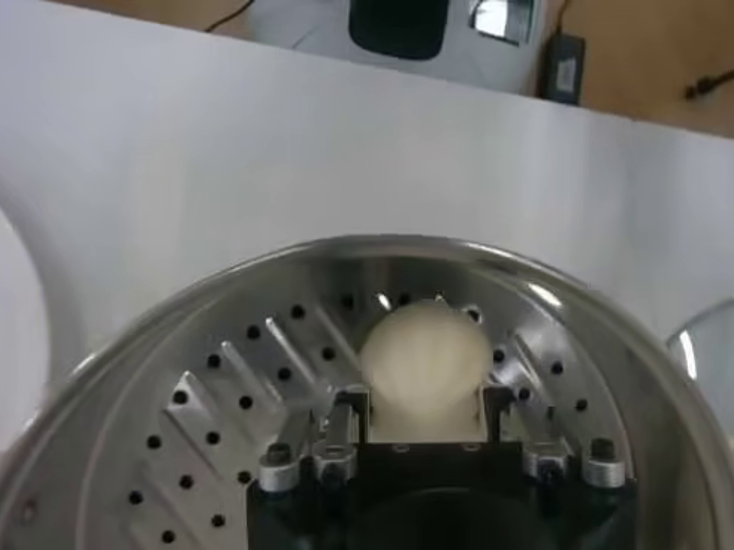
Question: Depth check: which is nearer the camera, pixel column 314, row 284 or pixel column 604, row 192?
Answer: Pixel column 314, row 284 is in front.

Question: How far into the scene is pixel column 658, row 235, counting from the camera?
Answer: It's 411 millimeters away.

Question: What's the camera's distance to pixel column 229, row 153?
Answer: About 380 millimeters from the camera.

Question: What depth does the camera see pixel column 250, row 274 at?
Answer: 168 millimeters from the camera.

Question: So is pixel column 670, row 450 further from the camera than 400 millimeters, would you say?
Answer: No

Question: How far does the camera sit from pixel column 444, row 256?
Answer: 177 millimeters from the camera.

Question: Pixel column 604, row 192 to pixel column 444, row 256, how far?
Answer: roughly 296 millimeters

